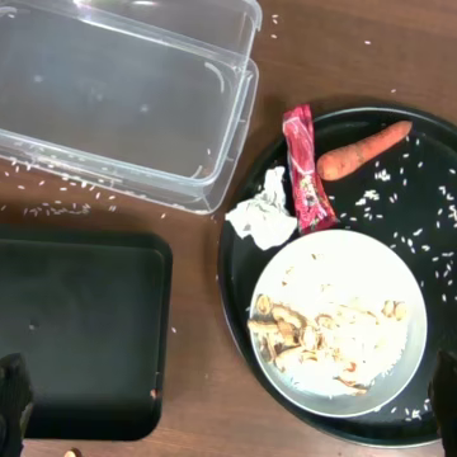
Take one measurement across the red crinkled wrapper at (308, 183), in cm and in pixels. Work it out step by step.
Real span ~ 12.9 cm
Edge pixels: (289, 111), (320, 229)
Apparent span = sqrt((320 - 289)**2 + (229 - 111)**2) = 122 px
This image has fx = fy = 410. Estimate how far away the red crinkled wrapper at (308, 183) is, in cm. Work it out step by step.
Distance = focal length * real span / apparent span = 410 * 12.9 / 122 = 43.4 cm
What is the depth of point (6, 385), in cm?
8.6
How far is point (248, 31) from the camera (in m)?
0.378
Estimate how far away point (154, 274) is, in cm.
42.6
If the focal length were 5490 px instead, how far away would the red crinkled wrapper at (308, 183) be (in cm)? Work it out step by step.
Distance = focal length * real span / apparent span = 5490 * 12.9 / 122 = 580.5 cm
